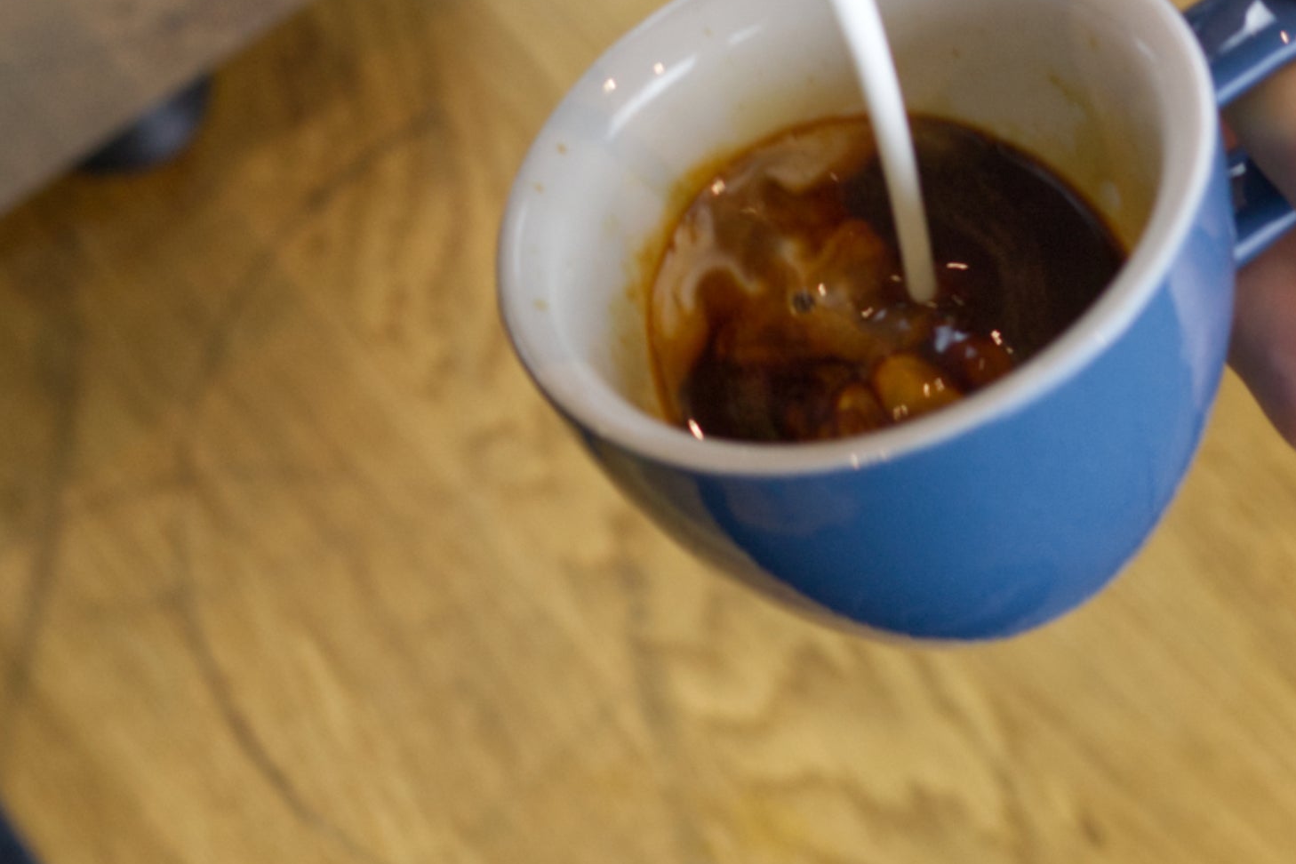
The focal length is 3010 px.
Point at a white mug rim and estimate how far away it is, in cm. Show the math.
Pixel: (978, 407)
Edge pixels: (541, 386), (1212, 113)
Span in the image = √((1212 − 541)² + (386 − 113)²) = 724 px
Real span ≈ 8.6 cm
Depth = focal length × real span ÷ span in the image = 3010 × 8.6 ÷ 724 = 35.8 cm
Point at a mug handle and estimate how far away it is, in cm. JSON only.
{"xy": [1244, 63], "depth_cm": 38.5}
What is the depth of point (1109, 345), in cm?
35.2
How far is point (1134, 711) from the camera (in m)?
0.478
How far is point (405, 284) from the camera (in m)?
0.526
